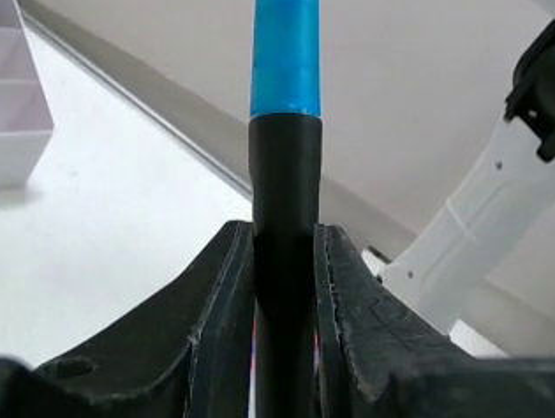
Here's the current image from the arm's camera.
point (103, 16) distance from lens: 95.0cm
lens-to-point (161, 358) distance: 7.8cm
more distant of point (76, 328) / point (450, 134): Point (450, 134)
point (386, 196) observed depth: 92.2cm
z offset point (515, 196) from point (273, 11): 34.8cm
